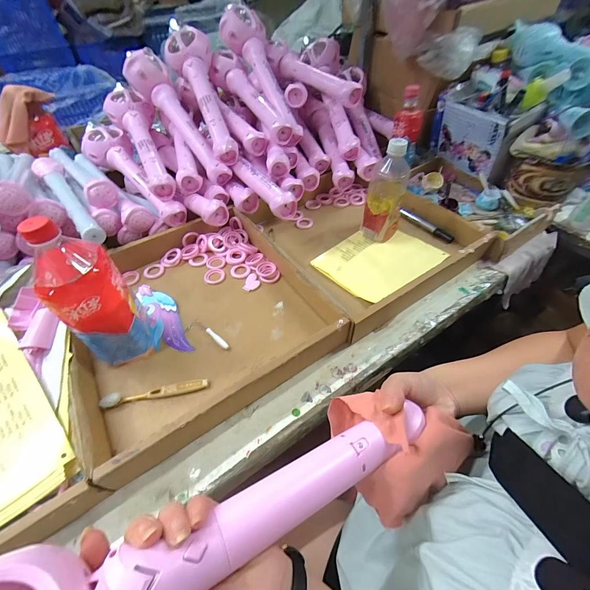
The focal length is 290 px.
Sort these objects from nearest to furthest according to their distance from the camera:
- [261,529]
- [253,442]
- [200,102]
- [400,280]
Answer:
[261,529] → [253,442] → [400,280] → [200,102]

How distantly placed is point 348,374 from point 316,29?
200.1cm

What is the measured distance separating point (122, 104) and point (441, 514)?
34.55 inches

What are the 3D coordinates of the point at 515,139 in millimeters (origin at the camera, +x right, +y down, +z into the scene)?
(454, -321, 605)

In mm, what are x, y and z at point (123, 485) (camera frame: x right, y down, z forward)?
(-197, 220, 341)

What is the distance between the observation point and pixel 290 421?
1.257 feet

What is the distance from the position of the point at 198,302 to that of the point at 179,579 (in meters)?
0.388

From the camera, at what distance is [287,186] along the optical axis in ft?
1.948

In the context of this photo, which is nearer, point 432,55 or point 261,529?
point 261,529

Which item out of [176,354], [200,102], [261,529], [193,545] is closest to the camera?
[193,545]

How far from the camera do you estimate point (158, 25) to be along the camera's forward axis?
1549 mm

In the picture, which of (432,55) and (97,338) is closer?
(97,338)

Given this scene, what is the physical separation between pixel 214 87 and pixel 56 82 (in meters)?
0.969

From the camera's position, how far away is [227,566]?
7.13 inches

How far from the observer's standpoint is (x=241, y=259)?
564mm

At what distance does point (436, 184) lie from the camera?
0.714m

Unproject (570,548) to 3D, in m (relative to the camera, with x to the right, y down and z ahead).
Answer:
(0.150, 0.138, 0.162)

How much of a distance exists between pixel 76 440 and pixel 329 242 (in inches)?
19.79

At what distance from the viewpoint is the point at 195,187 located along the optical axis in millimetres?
579

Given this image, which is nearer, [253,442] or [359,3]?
[253,442]

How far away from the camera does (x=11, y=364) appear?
39.0cm

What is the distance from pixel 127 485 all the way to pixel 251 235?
0.432m

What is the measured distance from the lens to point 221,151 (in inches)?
22.27
